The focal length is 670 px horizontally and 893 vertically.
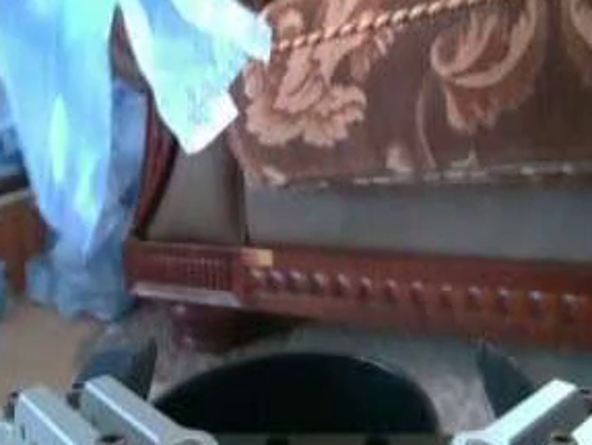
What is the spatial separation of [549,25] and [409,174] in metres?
0.216

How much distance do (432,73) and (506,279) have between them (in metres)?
0.238

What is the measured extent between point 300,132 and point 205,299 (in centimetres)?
33.8

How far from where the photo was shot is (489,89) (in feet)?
2.578

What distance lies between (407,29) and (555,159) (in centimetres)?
21.0

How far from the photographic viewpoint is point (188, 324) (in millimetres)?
1240

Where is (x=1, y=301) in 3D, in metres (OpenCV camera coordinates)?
(-0.655, 0.130, 1.486)

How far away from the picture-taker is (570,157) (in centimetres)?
75.5

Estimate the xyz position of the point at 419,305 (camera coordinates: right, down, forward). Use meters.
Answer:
(0.174, 0.086, 0.970)

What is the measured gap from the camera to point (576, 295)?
0.864 m

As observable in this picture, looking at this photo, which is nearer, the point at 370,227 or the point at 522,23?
the point at 522,23

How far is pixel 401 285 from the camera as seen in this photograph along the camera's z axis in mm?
977

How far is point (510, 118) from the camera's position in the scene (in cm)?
77.9

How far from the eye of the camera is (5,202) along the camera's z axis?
5.061 feet

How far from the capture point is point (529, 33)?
75.9 cm

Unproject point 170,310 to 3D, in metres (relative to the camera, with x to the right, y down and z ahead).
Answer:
(-0.230, 0.117, 1.231)

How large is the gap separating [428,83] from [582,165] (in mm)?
189

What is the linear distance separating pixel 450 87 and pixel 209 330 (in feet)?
1.971

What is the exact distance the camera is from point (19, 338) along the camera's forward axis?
1.365 metres
